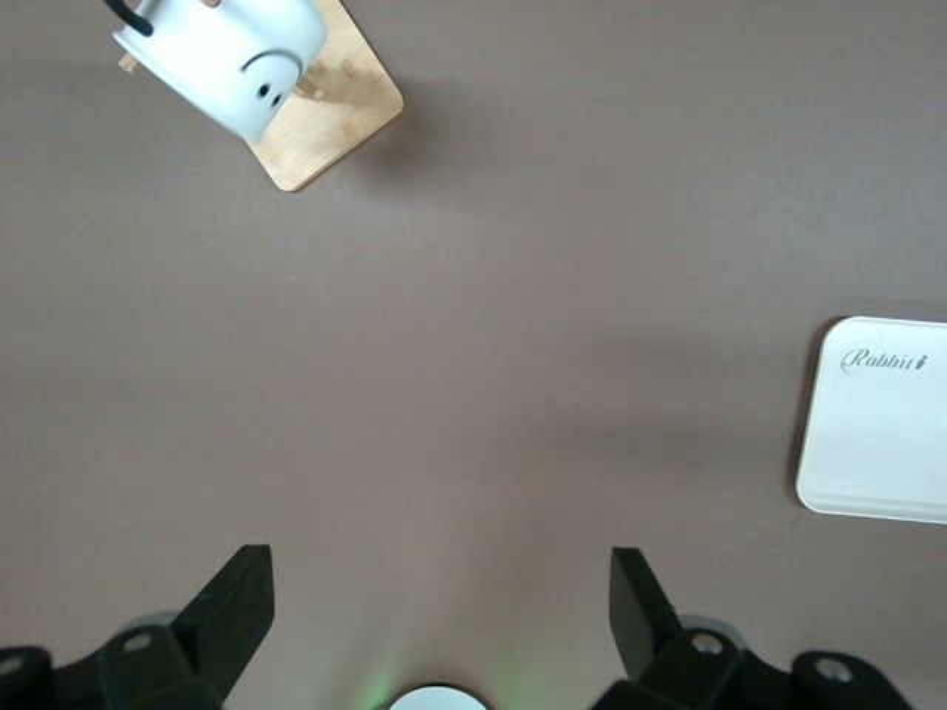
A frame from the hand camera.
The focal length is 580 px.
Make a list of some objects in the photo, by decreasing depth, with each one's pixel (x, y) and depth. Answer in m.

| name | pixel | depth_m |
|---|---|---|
| white rectangular box | [875, 443] | 0.619 |
| white mug | [237, 61] | 0.322 |

